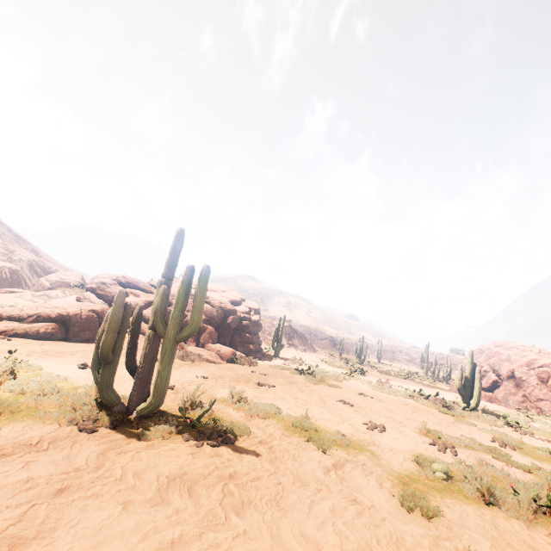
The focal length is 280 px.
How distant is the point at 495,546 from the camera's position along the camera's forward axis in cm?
344

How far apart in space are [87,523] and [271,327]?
3253 cm

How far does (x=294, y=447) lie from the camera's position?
529 cm

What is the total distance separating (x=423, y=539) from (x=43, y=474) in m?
4.49

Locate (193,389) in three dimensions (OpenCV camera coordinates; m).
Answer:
(-2.33, 3.23, 7.80)

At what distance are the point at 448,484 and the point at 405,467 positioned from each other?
2.28 ft

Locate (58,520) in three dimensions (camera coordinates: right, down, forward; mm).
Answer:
(-2019, 2275, 2559)

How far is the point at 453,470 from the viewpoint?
5.66 m

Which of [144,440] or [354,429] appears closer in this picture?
[144,440]

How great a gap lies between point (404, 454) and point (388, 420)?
9.05 ft

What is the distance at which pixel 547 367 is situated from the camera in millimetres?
18688

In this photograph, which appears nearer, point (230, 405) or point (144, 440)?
point (144, 440)

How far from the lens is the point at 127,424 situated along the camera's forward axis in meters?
4.85

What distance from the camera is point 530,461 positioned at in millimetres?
6902

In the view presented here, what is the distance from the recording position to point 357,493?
4.07m

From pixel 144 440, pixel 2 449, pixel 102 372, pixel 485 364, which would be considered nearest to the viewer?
pixel 2 449

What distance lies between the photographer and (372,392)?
13.8 meters

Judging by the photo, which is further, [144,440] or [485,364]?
[485,364]

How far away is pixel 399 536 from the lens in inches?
128

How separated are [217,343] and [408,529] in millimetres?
14588

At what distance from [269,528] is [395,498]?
223 centimetres

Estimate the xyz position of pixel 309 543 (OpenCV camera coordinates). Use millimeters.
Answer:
(357, 2814, 2891)

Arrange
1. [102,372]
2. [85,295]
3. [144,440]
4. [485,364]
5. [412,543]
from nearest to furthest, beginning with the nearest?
1. [412,543]
2. [144,440]
3. [102,372]
4. [85,295]
5. [485,364]
